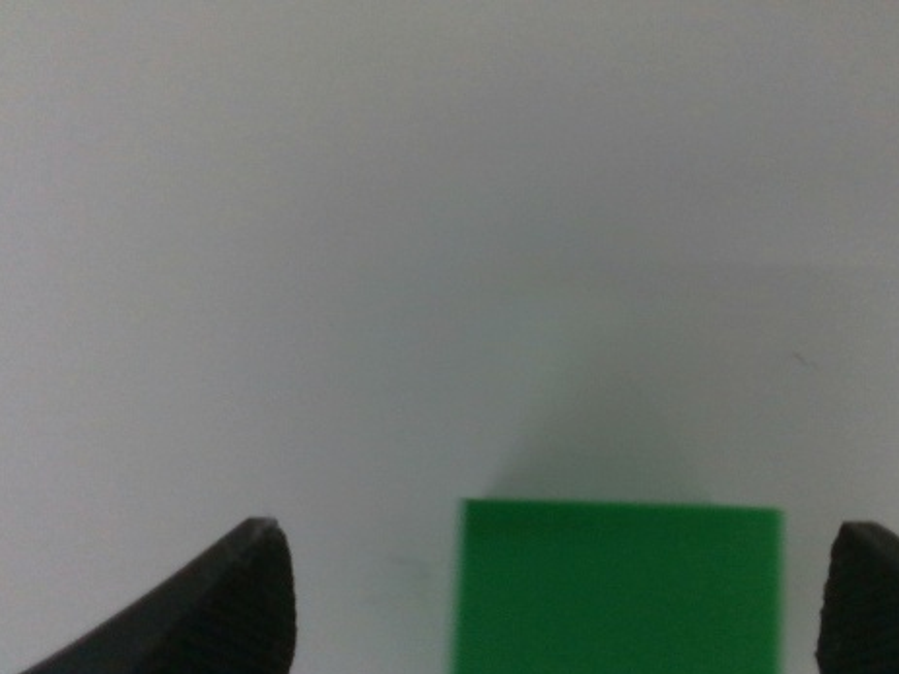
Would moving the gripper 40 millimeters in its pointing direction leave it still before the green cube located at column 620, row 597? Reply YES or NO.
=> NO
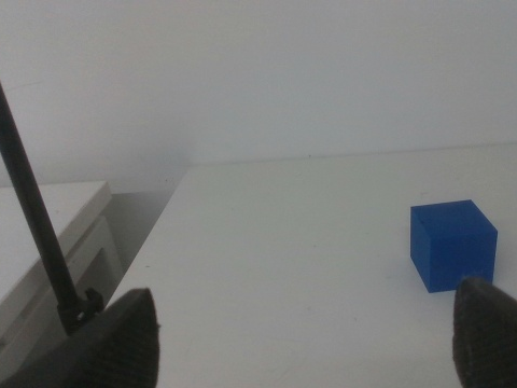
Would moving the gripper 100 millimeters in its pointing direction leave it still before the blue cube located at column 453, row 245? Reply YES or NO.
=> YES
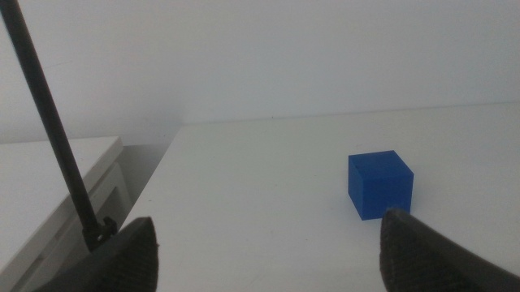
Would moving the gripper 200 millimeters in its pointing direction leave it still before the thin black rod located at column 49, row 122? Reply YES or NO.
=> YES
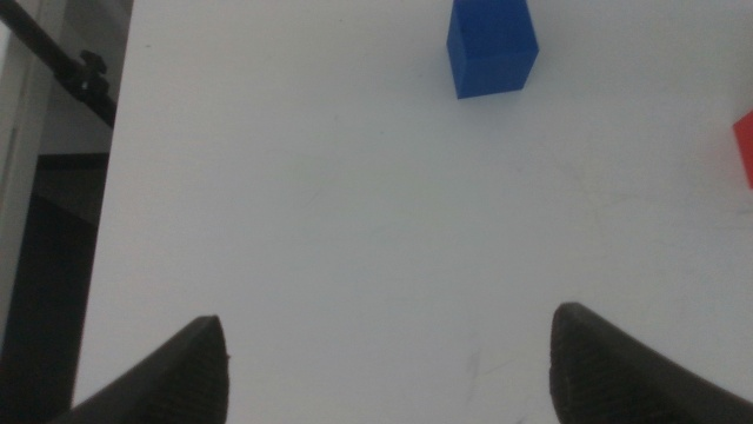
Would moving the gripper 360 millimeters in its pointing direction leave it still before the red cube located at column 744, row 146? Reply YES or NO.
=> NO
